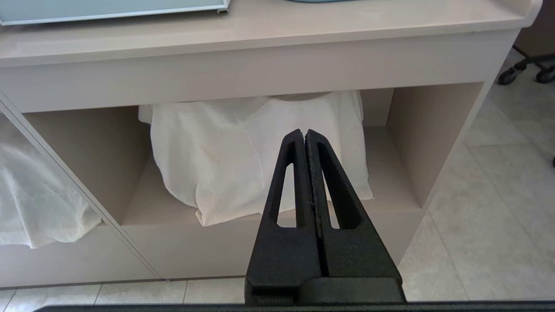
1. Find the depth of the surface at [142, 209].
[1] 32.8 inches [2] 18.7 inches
[1]
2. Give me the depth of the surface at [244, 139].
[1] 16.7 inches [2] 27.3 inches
[2]
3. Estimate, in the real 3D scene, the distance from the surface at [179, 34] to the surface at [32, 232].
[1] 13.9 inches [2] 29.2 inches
[2]
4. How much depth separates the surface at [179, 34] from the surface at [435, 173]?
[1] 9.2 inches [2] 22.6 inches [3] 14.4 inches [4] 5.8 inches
[1]
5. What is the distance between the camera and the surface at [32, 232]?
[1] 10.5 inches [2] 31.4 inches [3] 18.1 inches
[2]
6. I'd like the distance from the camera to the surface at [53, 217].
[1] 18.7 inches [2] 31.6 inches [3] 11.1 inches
[2]
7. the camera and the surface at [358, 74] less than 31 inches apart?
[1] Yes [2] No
[1]
